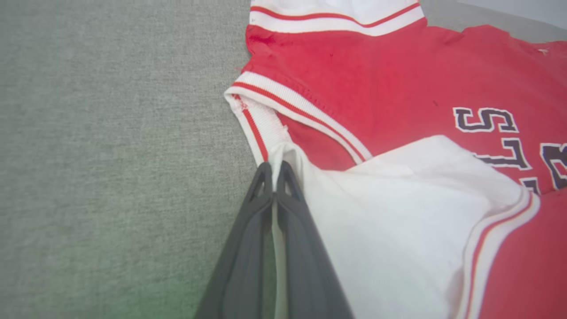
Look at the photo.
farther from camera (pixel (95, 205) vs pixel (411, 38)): pixel (411, 38)
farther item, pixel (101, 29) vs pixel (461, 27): pixel (461, 27)
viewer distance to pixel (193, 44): 15.2 cm
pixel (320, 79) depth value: 14.5 cm
